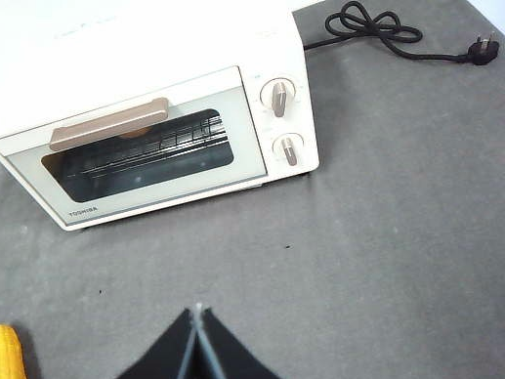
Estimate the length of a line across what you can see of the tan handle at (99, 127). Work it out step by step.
Actual span ≈ 13.0 cm
Edge pixels: (50, 142), (167, 108)
Apparent span = √((167 - 50)² + (142 - 108)²) = 122 px
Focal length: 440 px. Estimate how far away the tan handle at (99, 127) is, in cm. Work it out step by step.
Depth = focal length · actual span / apparent span = 440 · 13.0 / 122 = 46.9 cm
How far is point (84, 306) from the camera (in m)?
0.56
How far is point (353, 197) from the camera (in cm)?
54.4
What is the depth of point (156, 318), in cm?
52.4
